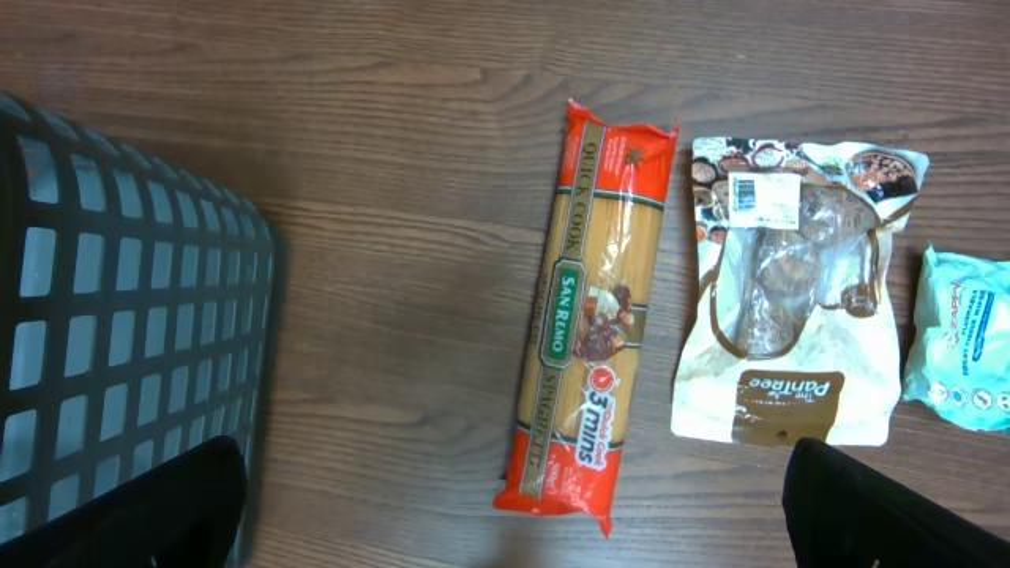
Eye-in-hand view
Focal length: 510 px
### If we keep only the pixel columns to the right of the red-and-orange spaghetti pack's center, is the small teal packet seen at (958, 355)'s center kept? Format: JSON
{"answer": "yes"}

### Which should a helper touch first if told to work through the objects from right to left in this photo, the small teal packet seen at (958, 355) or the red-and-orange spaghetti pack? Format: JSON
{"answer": "the small teal packet"}

